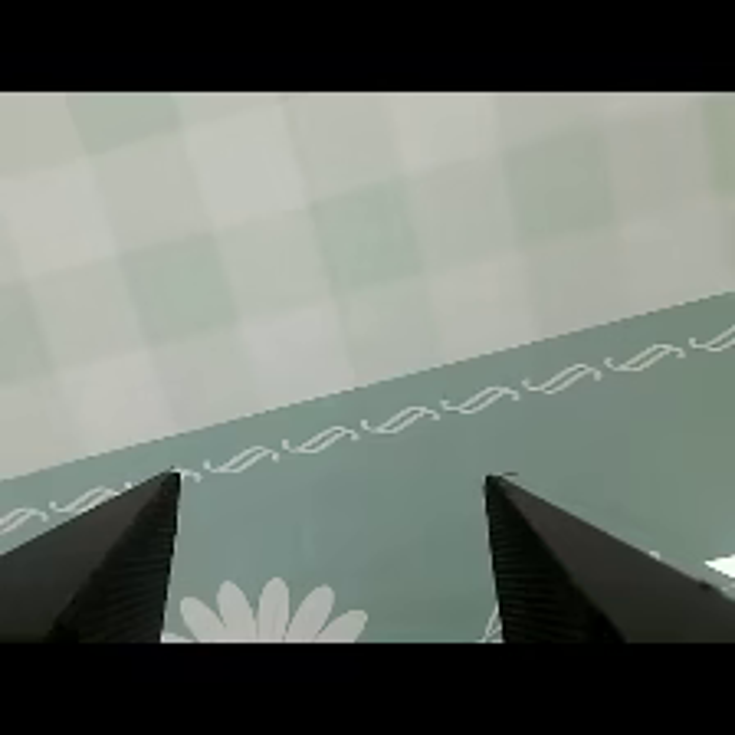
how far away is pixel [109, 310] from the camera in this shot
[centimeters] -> That's 31.6 centimeters.
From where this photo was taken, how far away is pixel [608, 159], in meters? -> Depth: 0.305 meters.
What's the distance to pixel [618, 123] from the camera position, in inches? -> 11.9 inches or so.
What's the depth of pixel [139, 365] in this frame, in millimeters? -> 322 millimeters or so.
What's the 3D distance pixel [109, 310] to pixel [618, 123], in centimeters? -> Looks like 21.2 centimeters.
